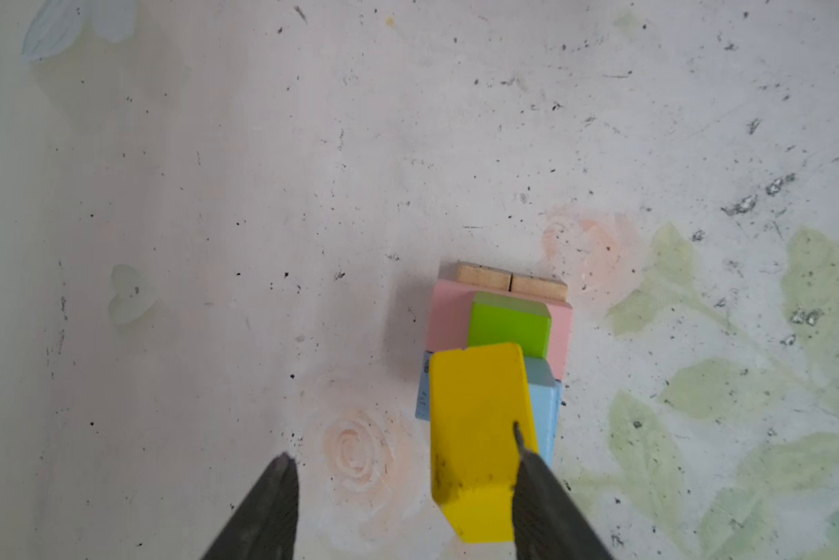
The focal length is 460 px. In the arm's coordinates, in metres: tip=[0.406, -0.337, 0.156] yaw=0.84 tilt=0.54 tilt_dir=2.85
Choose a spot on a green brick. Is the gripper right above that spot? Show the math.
Green brick: at (506, 319)
Where the gripper would land: (432, 426)
Offset right in the picture ≈ 0.018 m
Offset up in the picture ≈ 0.019 m
Picture right, in the arm's axes = (cos(yaw), sin(yaw)) = (cos(0.84), sin(0.84)) = (0.667, 0.745)
Picture up, in the arm's axes = (-sin(yaw), cos(yaw)) = (-0.745, 0.667)
Move = offset right × picture right + offset up × picture up = 0.018 × (0.667, 0.745) + 0.019 × (-0.745, 0.667) = (-0.002, 0.026) m
Goal = tip + move = (0.406, -0.337) + (-0.002, 0.026) = (0.404, -0.311) m
Length of the move = √((-0.002)² + 0.026²) = 0.026 m
Lined up (within 0.02 m)? 0.026 ≥ 0.02, so no
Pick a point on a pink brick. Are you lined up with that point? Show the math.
Pink brick: at (447, 316)
Where the gripper would land: (432, 426)
Offset right in the picture ≈ -0.008 m, ignoring height (the point only appears right of the landing spot because of the viewpoint)
Offset up in the picture ≈ 0.014 m
Picture right, in the arm's axes = (cos(yaw), sin(yaw)) = (cos(0.84), sin(0.84)) = (0.667, 0.745)
Picture up, in the arm's axes = (-sin(yaw), cos(yaw)) = (-0.745, 0.667)
Move = offset right × picture right + offset up × picture up = -0.008 × (0.667, 0.745) + 0.014 × (-0.745, 0.667) = (-0.016, 0.003) m
Goal = tip + move = (0.406, -0.337) + (-0.016, 0.003) = (0.390, -0.334) m
Length of the move = √((-0.016)² + 0.003²) = 0.016 m
Lined up (within 0.02 m)? 0.016 < 0.02, so yes
